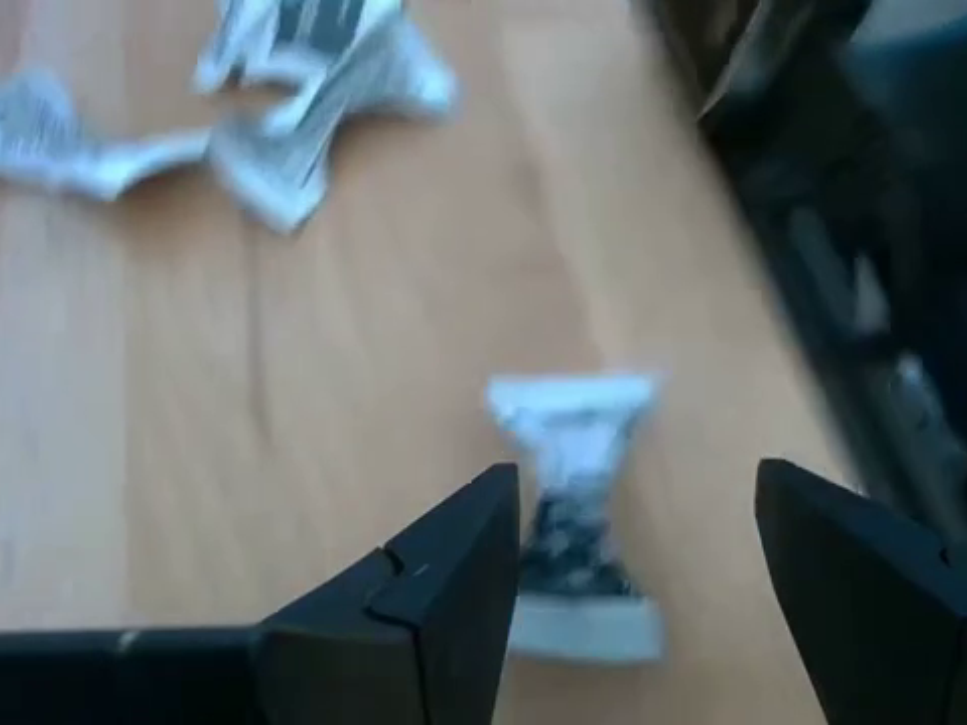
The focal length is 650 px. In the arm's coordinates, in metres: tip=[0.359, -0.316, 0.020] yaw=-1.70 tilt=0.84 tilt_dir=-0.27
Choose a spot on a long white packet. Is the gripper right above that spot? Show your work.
Long white packet: at (7, 131)
Going straight down, the gripper lands at: (611, 511)
Gap right in the picture ~ -0.134 m
Gap up in the picture ~ 0.078 m
Picture right, in the arm's axes = (cos(yaw), sin(yaw)) = (cos(-1.70), sin(-1.70)) = (-0.129, -0.992)
Picture up, in the arm's axes = (-sin(yaw), cos(yaw)) = (0.992, -0.129)
Move = gap right * picture right + gap up * picture up = -0.134 * (-0.129, -0.992) + 0.078 * (0.992, -0.129) = (0.095, 0.123) m
Target = tip + move = (0.359, -0.316) + (0.095, 0.123) = (0.454, -0.193) m
Distance to move = sqrt(0.095**2 + 0.123**2) = 0.155 m
Lined up (within 0.02 m)? 0.155 >= 0.02, so no
